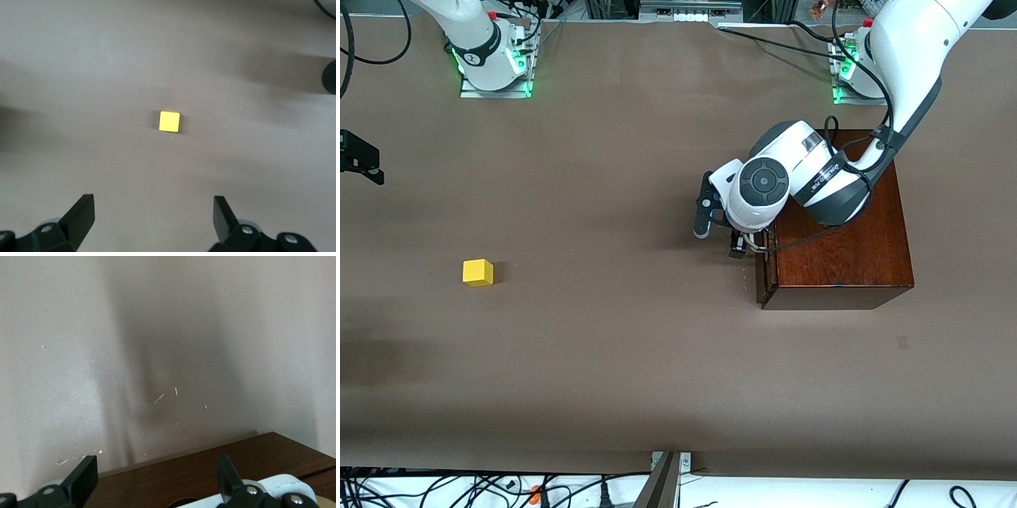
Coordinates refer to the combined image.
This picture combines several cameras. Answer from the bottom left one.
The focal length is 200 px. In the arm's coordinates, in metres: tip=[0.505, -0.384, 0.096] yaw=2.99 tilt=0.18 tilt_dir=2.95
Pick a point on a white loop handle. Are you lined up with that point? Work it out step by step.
White loop handle: at (281, 484)
Where the gripper would land: (147, 424)
Gap right in the picture ≈ 0.090 m
Gap up in the picture ≈ -0.014 m
Picture right, in the arm's axes = (cos(yaw), sin(yaw)) = (cos(2.99), sin(2.99)) = (-0.989, 0.151)
Picture up, in the arm's axes = (-sin(yaw), cos(yaw)) = (-0.151, -0.989)
Move = gap right * picture right + gap up * picture up = 0.090 * (-0.989, 0.151) + (-0.014) * (-0.151, -0.989) = (-0.087, 0.027) m
Target = tip + move = (0.505, -0.384) + (-0.087, 0.027) = (0.418, -0.357) m
Distance to move = sqrt((-0.087)^2 + 0.027^2) = 0.091 m
Lined up (within 0.02 m)? 0.091 >= 0.02, so no
